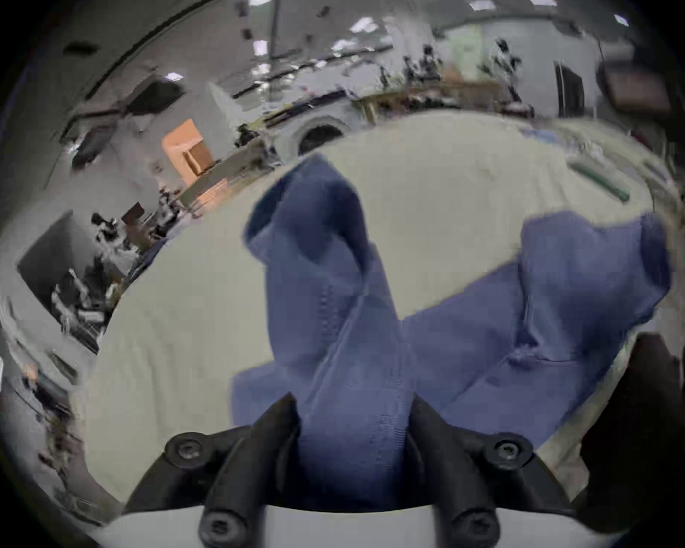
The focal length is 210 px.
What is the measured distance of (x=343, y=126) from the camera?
46.80 inches

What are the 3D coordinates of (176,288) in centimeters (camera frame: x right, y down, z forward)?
(-39.6, 3.5, 40.2)

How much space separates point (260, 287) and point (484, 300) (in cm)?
27.2

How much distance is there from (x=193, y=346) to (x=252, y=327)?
11.9 centimetres

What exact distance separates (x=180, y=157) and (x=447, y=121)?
6.65 m

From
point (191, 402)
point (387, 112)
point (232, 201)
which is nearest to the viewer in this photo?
point (191, 402)

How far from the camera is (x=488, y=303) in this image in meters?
0.15

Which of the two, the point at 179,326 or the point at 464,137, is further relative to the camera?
the point at 464,137

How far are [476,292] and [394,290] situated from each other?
79mm

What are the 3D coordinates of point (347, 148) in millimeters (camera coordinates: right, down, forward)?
(15, -455, 676)

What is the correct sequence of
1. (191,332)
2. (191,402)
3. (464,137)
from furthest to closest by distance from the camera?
(464,137) > (191,332) > (191,402)

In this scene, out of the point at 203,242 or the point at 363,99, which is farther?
the point at 363,99

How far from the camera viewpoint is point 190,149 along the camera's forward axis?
418.3 centimetres

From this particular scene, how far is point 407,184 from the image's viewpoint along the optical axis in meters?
0.34

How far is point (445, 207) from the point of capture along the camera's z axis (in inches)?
10.39

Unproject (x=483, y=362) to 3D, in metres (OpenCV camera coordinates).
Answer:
(0.107, 0.068, 0.128)

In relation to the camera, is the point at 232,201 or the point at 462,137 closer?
the point at 462,137

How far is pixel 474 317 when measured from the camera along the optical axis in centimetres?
15.3

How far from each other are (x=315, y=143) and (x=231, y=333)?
4.526ft

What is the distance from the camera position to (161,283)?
0.48 m

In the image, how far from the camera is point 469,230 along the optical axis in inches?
8.73

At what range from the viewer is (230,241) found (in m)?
0.45

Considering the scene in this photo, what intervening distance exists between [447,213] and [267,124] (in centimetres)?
129.7
